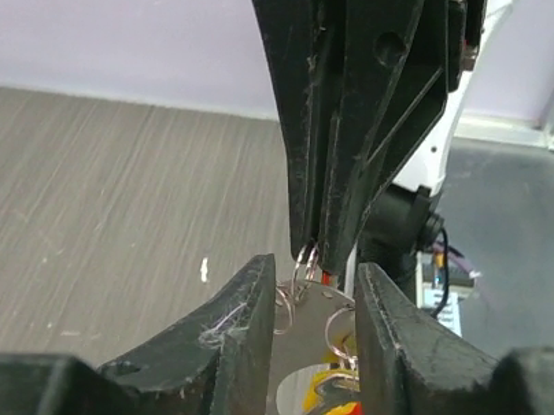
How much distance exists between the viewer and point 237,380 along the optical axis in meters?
0.08

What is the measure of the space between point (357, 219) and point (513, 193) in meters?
0.60

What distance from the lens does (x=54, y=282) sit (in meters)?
0.60

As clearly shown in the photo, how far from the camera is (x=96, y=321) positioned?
0.57 m

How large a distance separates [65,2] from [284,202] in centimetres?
42.1

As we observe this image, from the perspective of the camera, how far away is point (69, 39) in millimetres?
809

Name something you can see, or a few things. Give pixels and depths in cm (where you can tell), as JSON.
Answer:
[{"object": "flat silver key", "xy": [305, 348], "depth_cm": 19.3}, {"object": "yellow tag", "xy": [314, 400]}]

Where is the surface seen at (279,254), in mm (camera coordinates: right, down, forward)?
(3, 54, 630)

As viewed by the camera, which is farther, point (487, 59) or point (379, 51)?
point (487, 59)

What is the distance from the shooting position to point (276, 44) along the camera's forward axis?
0.15m

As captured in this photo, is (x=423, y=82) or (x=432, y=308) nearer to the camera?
(x=423, y=82)

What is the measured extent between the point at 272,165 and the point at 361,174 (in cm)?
56.8

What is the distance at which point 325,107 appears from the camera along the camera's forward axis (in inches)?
6.42

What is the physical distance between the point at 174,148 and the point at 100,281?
0.739 feet

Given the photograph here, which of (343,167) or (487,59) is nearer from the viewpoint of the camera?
(343,167)

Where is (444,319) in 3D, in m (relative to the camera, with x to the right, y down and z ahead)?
(0.182, 0.122, 0.570)

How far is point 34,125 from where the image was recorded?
30.59 inches

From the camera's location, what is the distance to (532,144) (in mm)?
766
